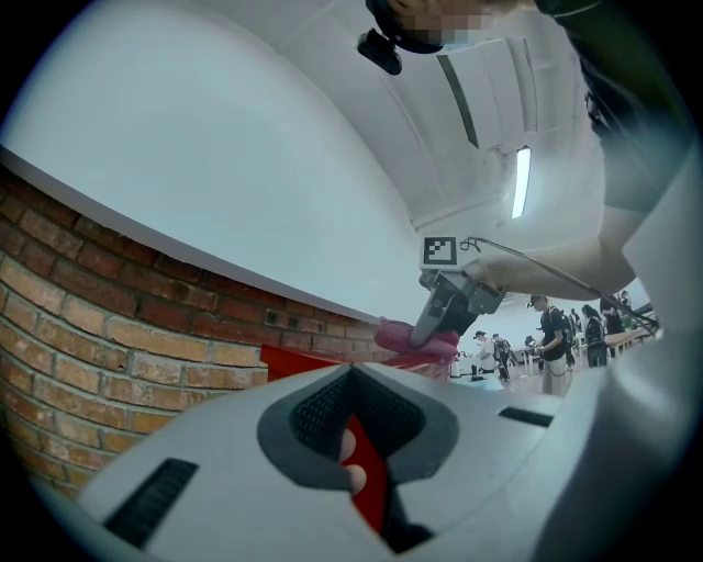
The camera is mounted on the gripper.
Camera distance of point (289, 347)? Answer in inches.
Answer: 18in
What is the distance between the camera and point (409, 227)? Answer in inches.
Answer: 71in
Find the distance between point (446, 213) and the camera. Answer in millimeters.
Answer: 1807mm
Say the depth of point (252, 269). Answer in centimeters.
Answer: 30cm
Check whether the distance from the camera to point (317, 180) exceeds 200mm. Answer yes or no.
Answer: yes
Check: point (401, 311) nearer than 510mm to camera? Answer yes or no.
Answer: no
